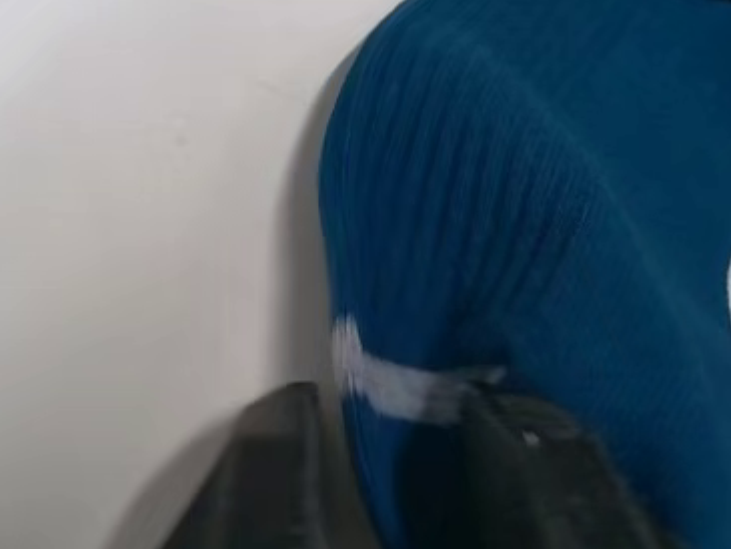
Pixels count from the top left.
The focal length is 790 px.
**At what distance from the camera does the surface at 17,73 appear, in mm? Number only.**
99

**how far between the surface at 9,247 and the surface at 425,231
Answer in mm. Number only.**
50

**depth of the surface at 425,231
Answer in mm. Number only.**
102

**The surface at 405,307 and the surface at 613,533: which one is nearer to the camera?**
surface at 613,533

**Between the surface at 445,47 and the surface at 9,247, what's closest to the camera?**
surface at 9,247

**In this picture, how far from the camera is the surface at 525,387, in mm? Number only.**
98

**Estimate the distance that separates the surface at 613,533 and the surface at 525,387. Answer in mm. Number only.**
33

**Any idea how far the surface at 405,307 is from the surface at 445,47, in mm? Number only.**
40

